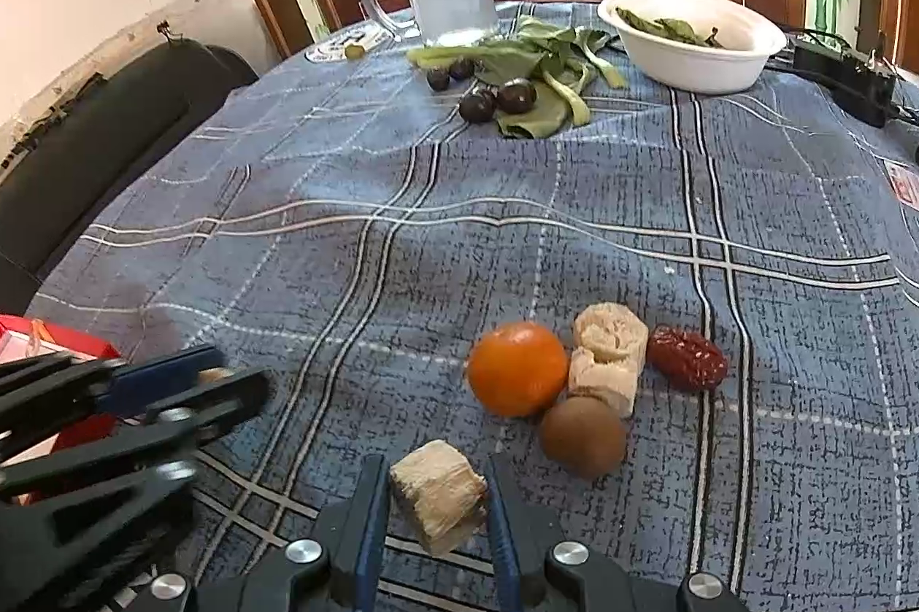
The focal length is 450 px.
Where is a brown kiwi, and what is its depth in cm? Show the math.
Pixel: (582, 435)
Opposite edges: (565, 468), (603, 402)
Size in the image = sqrt((603 - 565)^2 + (468 - 402)^2) = 76 px
Physical size: about 2.2 cm
Depth = focal length * physical size / size in the image = 450 * 2.2 / 76 = 13.0 cm
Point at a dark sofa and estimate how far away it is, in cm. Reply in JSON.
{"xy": [95, 131], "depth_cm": 75.5}
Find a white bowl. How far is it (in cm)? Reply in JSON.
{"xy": [694, 47], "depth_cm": 19.5}
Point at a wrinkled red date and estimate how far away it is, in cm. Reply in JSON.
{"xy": [688, 357], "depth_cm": 13.1}
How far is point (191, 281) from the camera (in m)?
0.241
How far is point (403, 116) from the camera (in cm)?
29.6
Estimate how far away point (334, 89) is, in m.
0.373
